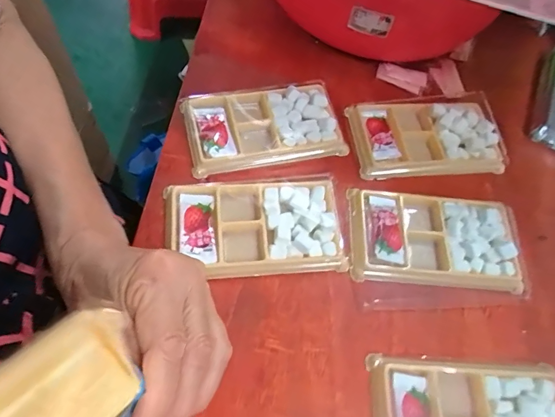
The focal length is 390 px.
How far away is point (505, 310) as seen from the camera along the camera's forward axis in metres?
0.296

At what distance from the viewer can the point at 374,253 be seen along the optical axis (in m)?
0.295

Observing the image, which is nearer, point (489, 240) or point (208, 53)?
point (489, 240)

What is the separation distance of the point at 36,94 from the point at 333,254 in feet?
0.775

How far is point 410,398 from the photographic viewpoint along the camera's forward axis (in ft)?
0.831

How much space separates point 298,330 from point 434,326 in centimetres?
10.3

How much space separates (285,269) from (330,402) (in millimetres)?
93

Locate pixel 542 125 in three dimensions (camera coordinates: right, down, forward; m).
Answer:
(0.249, -0.078, 0.364)

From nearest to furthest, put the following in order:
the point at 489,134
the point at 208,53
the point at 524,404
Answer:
the point at 524,404 → the point at 489,134 → the point at 208,53

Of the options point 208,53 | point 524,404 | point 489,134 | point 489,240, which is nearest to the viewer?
point 524,404

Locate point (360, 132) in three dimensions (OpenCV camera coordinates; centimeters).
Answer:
(7.5, -6.8, 34.9)

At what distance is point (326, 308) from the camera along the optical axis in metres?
0.282

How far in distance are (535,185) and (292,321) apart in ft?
0.849

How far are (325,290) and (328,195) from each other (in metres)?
0.076

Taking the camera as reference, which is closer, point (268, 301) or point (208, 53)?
point (268, 301)

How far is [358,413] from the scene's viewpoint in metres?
0.255

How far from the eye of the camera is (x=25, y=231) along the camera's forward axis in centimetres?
22.5

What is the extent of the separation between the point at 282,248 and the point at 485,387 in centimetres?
16.7

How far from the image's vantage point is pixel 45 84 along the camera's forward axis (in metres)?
0.275

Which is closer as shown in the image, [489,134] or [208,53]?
[489,134]

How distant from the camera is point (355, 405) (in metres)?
0.257

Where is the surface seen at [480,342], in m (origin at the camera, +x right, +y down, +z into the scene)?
(0.149, 0.098, 0.284)

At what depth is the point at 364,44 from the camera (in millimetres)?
361
